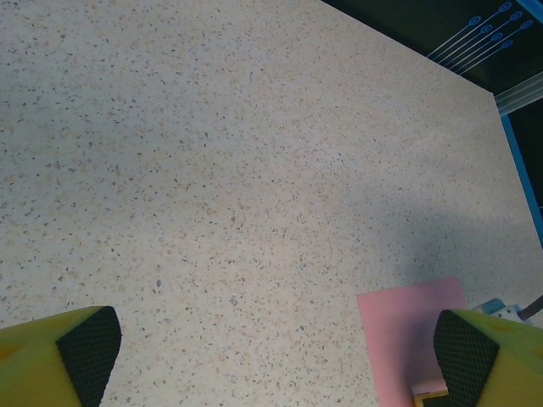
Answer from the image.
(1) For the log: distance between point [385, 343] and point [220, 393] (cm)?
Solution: around 19.0 cm
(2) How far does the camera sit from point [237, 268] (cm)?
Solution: around 28.8 cm
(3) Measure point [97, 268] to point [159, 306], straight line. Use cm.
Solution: around 5.2 cm
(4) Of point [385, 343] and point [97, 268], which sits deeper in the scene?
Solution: point [385, 343]
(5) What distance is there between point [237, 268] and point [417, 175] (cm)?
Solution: around 32.1 cm
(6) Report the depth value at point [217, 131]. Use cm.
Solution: around 32.0 cm
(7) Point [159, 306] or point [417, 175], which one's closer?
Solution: point [159, 306]
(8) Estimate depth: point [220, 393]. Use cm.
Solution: around 25.0 cm
